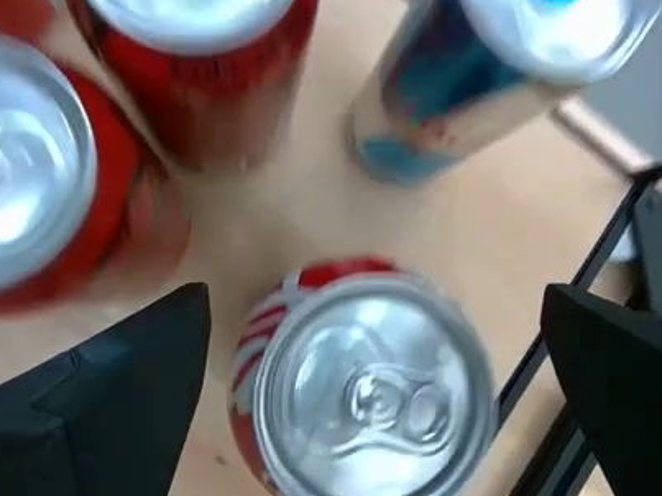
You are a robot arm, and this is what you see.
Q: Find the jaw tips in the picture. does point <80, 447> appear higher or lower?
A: Point <80, 447> is lower in the picture.
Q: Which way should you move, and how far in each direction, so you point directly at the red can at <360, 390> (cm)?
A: It needs 0.6 cm left and 1.8 cm down.
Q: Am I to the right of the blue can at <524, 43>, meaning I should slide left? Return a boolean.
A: False
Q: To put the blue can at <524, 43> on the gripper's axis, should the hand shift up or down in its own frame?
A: To aim directly at the blue can at <524, 43>, the end effector must shift, in its own frame, up.
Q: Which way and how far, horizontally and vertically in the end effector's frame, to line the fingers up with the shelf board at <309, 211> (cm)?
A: Move the gripper 2.5 cm left and 2.5 cm down.
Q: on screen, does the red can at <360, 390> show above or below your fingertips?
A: In the picture, the red can at <360, 390> is below the fingertips.
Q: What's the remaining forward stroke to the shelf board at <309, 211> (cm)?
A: 13.3 cm in the pointing direction.
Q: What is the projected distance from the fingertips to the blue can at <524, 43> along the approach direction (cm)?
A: I'd say 3.2 cm.
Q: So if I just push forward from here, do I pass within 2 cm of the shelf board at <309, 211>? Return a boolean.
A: False
